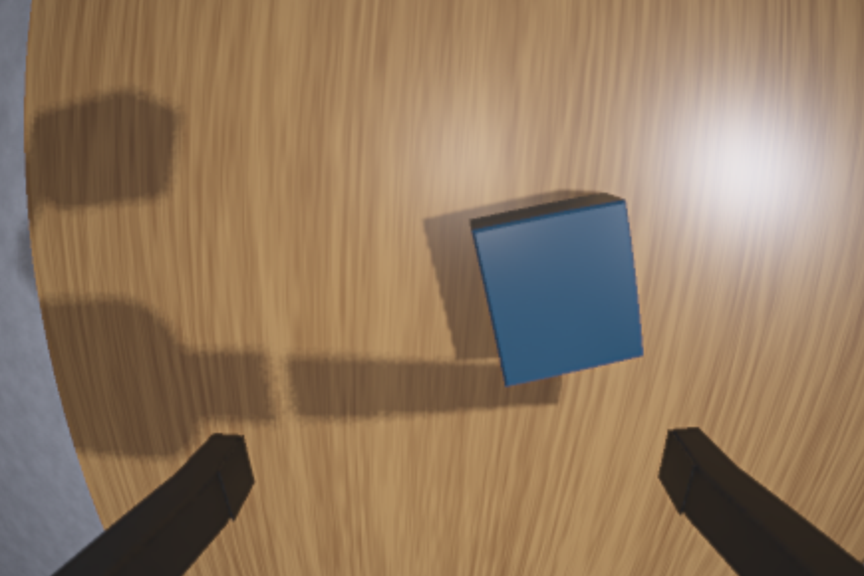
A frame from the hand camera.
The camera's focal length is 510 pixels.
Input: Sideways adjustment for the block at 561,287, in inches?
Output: 0.9 in right
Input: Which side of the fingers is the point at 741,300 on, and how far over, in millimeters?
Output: 83 mm right
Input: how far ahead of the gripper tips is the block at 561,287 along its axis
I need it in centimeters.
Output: 1.9 cm
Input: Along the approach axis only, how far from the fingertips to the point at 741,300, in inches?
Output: 1.5 in
